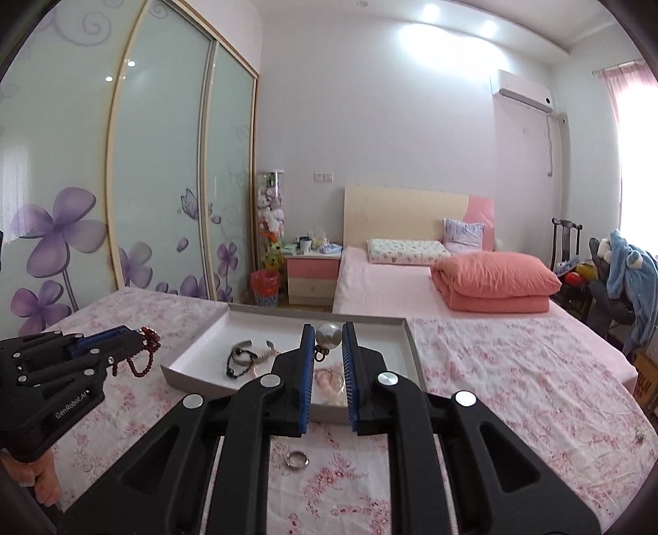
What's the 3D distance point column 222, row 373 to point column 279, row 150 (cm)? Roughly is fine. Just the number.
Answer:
227
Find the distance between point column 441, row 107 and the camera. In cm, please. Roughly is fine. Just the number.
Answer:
189
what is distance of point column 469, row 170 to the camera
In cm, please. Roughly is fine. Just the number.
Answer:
203
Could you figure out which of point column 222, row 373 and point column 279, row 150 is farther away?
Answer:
point column 279, row 150
